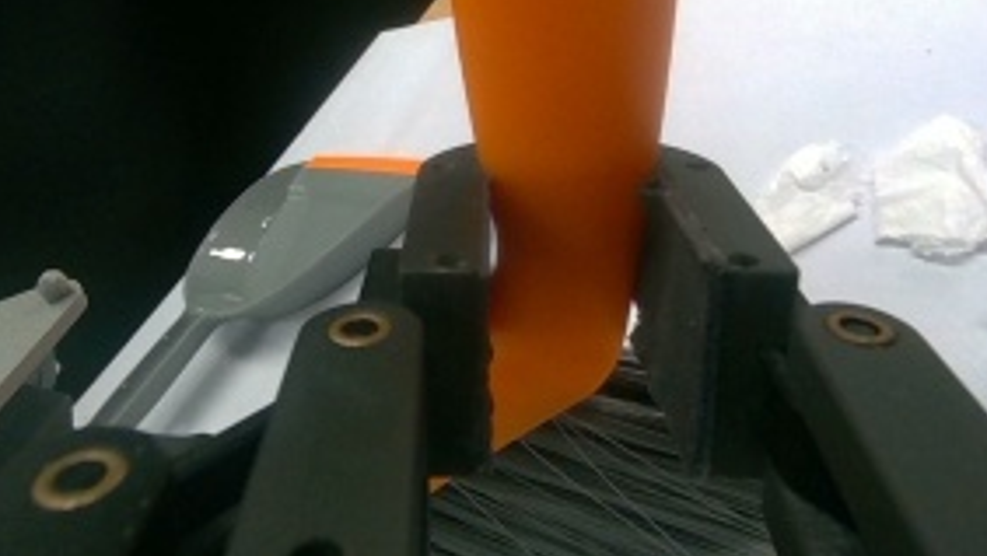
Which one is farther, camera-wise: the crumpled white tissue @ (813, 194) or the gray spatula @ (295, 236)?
gray spatula
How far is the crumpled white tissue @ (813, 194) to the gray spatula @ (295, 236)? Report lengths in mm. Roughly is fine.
352
